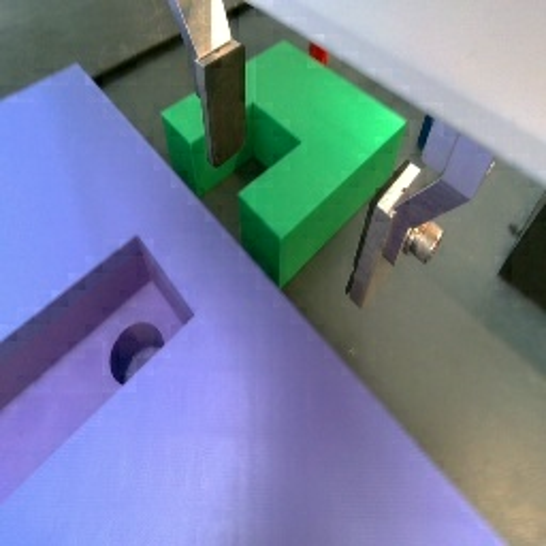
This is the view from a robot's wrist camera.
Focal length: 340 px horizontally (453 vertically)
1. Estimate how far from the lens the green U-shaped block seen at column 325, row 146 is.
approximately 177 millimeters
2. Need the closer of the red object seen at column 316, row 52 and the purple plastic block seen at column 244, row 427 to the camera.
the purple plastic block
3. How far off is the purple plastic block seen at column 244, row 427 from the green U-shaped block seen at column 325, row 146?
approximately 128 millimeters
